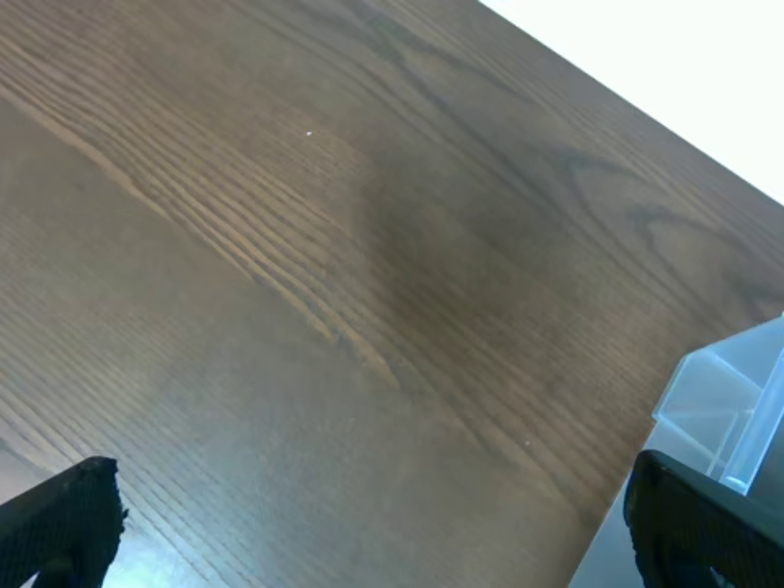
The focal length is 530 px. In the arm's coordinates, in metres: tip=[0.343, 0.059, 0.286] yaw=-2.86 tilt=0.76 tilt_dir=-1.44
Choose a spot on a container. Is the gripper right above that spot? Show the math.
Container: pixel (768, 415)
Going straight down, the gripper lands at: (297, 461)
Error right in the image ≈ 0.245 m
Error up in the image ≈ 0.027 m
Image right, in the arm's axes = (cos(yaw), sin(yaw)) = (cos(-2.86), sin(-2.86)) = (-0.961, -0.278)
Image up, in the arm's axes = (-sin(yaw), cos(yaw)) = (0.278, -0.961)
Move = error right × image right + error up × image up = 0.245 × (-0.961, -0.278) + 0.027 × (0.278, -0.961) = (-0.228, -0.094) m
Target = tip + move = (0.343, 0.059) + (-0.228, -0.094) = (0.115, -0.035) m
Distance to move = √((-0.228)² + (-0.094)²) = 0.247 m
Lined up (within 0.02 m)? 0.247 ≥ 0.02, so no
